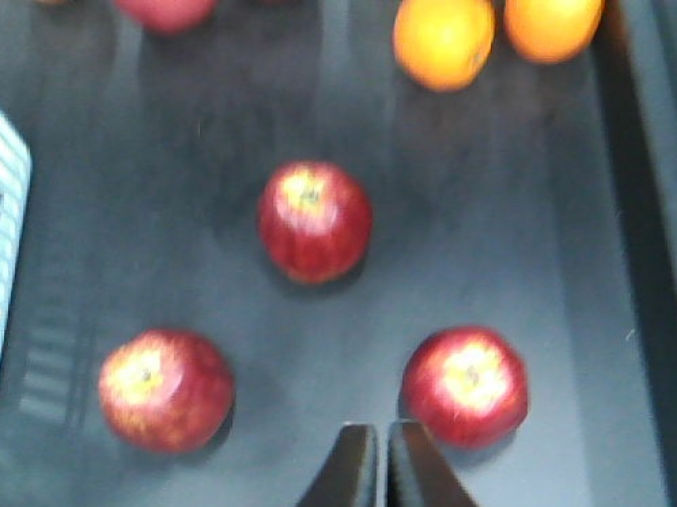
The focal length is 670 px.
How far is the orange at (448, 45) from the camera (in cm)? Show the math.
True size ≈ 7.3 cm
Endpoints: (393, 45), (491, 45)
Size in the image = 491 − 393 = 98 px
Depth = focal length × true size / size in the image = 670 × 7.3 / 98 = 49.9 cm
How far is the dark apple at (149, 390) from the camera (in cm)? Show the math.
True size ≈ 7.6 cm
Endpoints: (98, 390), (234, 390)
Size in the image = 234 − 98 = 136 px
Depth = focal length × true size / size in the image = 670 × 7.6 / 136 = 37.4 cm
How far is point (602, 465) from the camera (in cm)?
41.7
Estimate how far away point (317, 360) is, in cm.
45.0
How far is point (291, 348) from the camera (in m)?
0.45
